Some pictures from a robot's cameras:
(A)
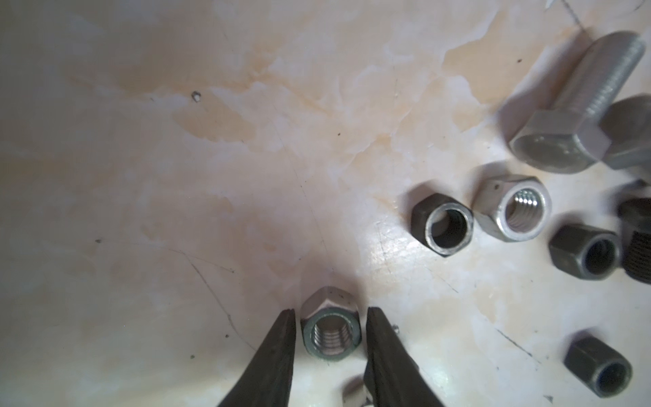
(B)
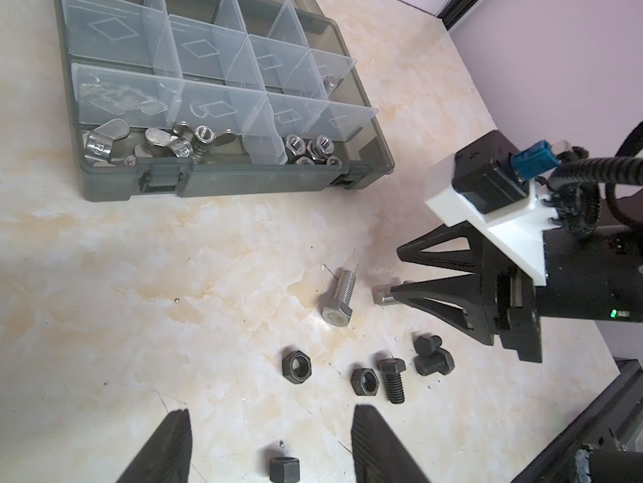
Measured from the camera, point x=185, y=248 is 9.9 inches away.
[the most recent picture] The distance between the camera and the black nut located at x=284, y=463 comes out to 8.8 inches.
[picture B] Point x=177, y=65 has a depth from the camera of 9.3 inches.
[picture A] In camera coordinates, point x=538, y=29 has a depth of 3.6 inches.
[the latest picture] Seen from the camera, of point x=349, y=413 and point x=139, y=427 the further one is point x=349, y=413.
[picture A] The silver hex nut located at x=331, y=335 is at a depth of 3.9 inches.
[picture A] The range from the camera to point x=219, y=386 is 4.1 inches.
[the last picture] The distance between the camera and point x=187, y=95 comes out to 9.6 inches.
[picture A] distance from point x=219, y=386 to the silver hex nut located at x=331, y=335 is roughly 2.2 inches
